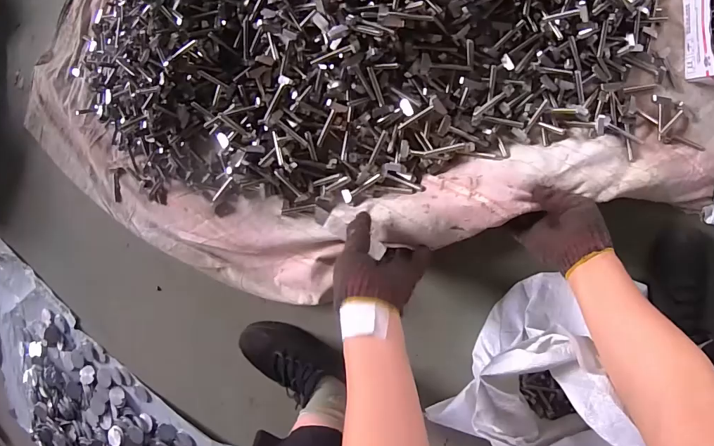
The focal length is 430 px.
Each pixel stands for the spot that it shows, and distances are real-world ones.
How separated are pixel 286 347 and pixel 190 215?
0.827 ft

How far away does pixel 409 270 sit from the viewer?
0.484m

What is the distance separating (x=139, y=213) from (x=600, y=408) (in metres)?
0.727

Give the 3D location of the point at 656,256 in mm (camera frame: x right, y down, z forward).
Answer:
(387, 36, 465)

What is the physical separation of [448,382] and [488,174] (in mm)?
307

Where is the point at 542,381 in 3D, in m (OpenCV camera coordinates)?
(0.241, 0.211, 0.507)

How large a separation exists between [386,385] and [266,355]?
11.32 inches

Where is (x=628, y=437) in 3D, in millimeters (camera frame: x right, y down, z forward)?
(249, 204, 311)

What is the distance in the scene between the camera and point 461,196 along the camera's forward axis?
1.590 feet

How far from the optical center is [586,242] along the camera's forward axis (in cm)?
39.6

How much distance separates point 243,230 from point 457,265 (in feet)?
1.011

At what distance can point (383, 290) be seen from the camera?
0.425 metres

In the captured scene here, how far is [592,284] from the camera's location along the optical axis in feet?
1.187

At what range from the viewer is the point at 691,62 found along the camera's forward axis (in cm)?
39.5

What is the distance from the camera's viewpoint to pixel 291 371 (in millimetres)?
579

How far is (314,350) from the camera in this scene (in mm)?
592

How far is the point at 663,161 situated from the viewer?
43.0cm

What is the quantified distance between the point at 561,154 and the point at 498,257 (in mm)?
150
